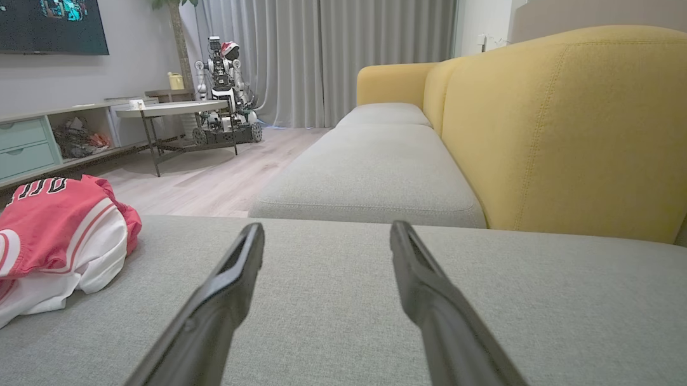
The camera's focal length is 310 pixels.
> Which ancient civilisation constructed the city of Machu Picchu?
The Inca civilisation
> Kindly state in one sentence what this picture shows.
The picture shows a living room seen from behind a gripper positioned over a grey and yellow sofa, with a red and white garment to the left.
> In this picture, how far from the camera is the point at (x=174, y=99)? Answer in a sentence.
The point at (x=174, y=99) appears at a camera distance of 2.94 m.
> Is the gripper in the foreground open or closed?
The gripper is open.
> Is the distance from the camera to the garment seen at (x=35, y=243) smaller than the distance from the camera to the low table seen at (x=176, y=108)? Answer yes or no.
Yes.
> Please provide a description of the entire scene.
The photograph shows a living room with a yellow and grey sofa, on which a red and white garment lies to the left. In the background, a wheeled robot stands near a table in front of grey curtains. A screen is mounted on the left wall above a low cabinet, and two dark gripper fingers extend into the foreground.
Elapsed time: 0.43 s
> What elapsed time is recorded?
0.43 s
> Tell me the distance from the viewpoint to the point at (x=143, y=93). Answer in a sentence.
The z-distance from the camera to the point at (x=143, y=93) is 2.98 m.
